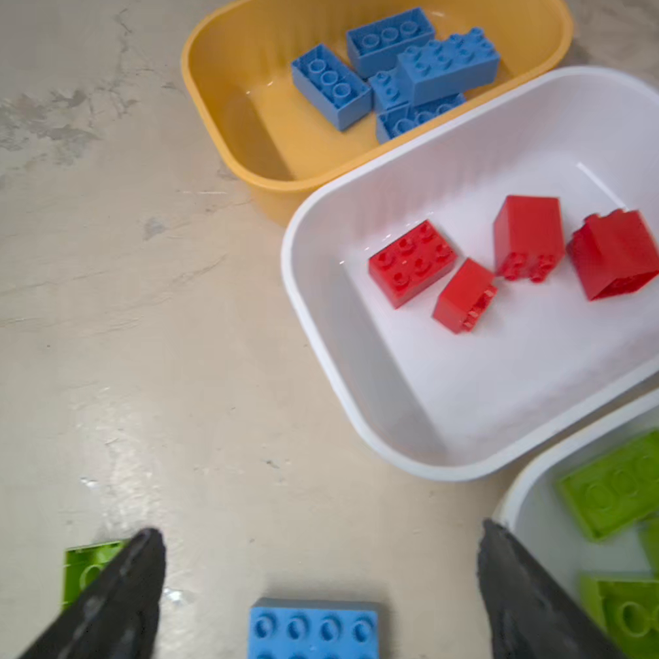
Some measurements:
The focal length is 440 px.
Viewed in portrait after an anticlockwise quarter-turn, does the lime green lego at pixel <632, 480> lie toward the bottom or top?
Top.
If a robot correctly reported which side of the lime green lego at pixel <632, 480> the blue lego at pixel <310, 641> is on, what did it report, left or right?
Left.
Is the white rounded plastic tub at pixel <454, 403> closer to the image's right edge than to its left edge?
Yes.
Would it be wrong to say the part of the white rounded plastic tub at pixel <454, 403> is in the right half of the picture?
No.
